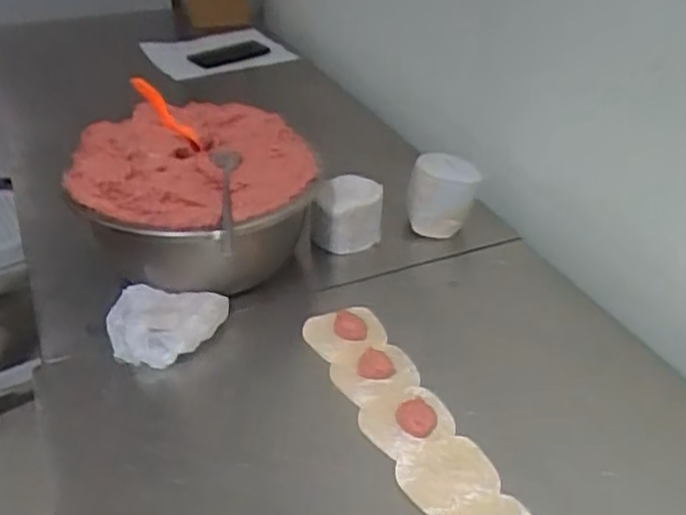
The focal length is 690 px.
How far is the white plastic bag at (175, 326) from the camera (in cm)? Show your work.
Endpoints: (105, 319), (226, 319)
True span ≈ 12.7 cm
Apparent span = 226 - 105 = 121 px
Depth = focal length · true span / apparent span = 690 · 12.7 / 121 = 72.4 cm
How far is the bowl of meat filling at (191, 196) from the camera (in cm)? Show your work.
Endpoints: (61, 186), (318, 186)
True span ≈ 30.0 cm
Apparent span = 318 - 61 = 257 px
Depth = focal length · true span / apparent span = 690 · 30.0 / 257 = 80.5 cm
